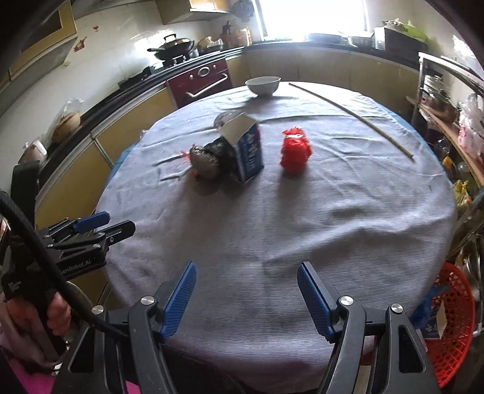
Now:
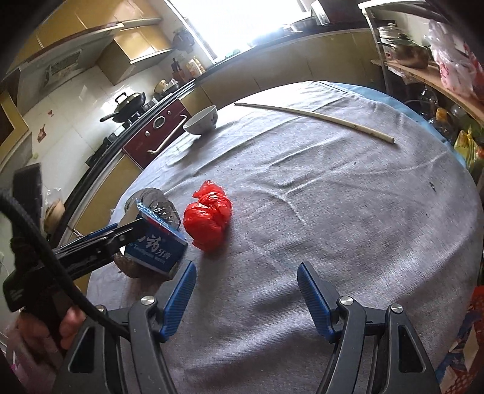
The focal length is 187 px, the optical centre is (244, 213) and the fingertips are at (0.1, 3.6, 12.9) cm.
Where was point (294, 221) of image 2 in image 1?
[352, 173]
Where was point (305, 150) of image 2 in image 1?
[356, 138]
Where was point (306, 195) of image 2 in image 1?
[359, 162]
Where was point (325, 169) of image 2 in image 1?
[370, 154]
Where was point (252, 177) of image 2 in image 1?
[319, 140]
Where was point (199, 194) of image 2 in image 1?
[290, 133]
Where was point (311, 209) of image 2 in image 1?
[362, 170]
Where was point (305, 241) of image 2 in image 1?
[360, 185]
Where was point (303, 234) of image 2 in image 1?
[358, 181]
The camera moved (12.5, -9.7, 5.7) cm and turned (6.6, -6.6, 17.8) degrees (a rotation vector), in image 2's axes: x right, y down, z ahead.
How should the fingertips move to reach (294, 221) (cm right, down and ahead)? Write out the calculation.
In image 1: (352, 173)
Lens distortion: too large to triangulate
Depth ≈ 19.0 cm
Right of the camera = (x − centre x) × depth ÷ focal length = (294 − 244) × 19.0 ÷ 187 = 5.1 cm
Down from the camera = (y − centre y) × depth ÷ focal length = (221 − 213) × 19.0 ÷ 187 = 0.8 cm
From the fingertips = (right, down, depth) − fingertips = (5.1, 0.8, 19.0) − (0.1, 3.6, 12.9) = (5.0, -2.8, 6.1) cm
Between the fingers? no
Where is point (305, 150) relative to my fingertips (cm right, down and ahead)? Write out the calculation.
In image 1: (356, 138)
Lens distortion: too large to triangulate
Depth ≈ 24.7 cm
Right of the camera ≈ 8.6 cm
Down from the camera ≈ -9.0 cm
From the fingertips = (right, down, depth) − fingertips = (8.6, -9.0, 24.7) − (0.1, 3.6, 12.9) = (8.5, -12.6, 11.8) cm
Between the fingers? no
